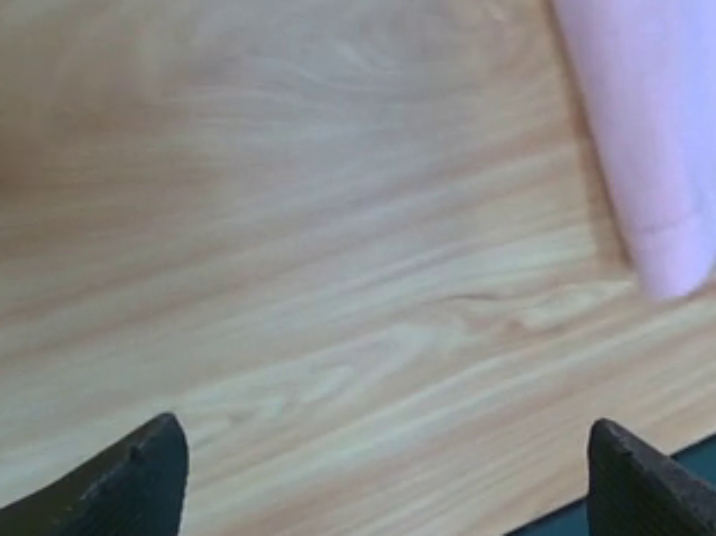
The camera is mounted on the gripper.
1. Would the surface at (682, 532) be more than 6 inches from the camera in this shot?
Nope
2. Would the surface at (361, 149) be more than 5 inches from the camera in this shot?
Yep
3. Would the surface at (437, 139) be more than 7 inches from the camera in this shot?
Yep
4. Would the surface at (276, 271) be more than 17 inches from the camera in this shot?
Nope
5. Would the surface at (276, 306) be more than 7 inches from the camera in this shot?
Yep
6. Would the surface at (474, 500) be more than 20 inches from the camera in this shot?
Nope
